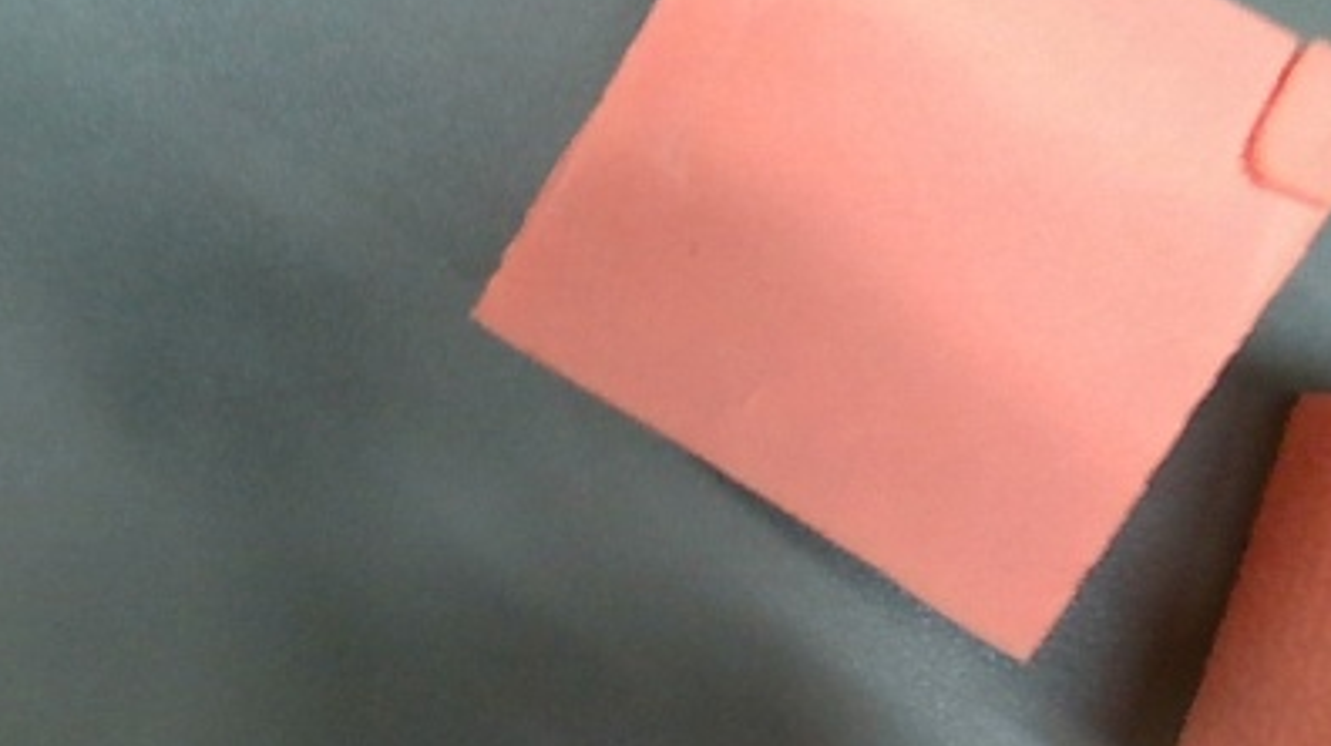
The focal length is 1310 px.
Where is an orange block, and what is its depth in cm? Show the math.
Pixel: (939, 189)
Edge pixels: (638, 31), (1212, 375)
Span in pixels = √((1212 - 638)² + (375 - 31)²) = 669 px
Physical span ≈ 6.0 cm
Depth = focal length × physical span / span in pixels = 1310 × 6.0 / 669 = 11.7 cm
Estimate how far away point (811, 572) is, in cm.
18.1
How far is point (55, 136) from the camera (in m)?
0.194
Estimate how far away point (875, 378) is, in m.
0.118
